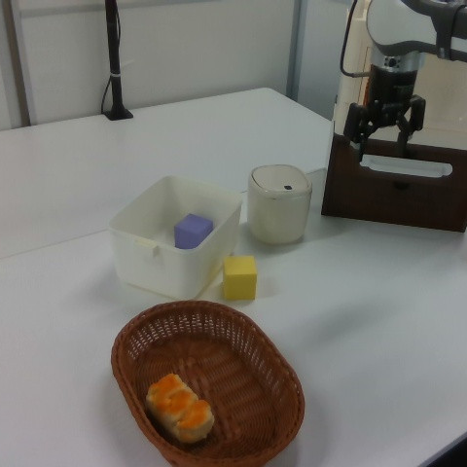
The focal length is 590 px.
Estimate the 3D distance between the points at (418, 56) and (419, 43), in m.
0.175
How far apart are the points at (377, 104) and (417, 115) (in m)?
0.094
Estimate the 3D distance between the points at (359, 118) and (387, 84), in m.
0.071
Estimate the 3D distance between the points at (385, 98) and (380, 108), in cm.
2.8
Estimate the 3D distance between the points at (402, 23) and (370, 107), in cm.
23.2
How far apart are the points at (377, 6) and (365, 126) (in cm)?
25.6
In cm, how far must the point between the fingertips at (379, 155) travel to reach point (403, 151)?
4.4
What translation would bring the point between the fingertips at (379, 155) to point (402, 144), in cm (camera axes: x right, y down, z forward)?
4.1, -2.0, 0.5
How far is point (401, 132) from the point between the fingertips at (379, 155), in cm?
5.6
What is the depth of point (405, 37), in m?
0.777
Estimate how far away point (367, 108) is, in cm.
99.3
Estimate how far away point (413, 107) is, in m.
1.035
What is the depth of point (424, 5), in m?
0.751
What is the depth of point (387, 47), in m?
0.808
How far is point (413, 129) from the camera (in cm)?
105.3
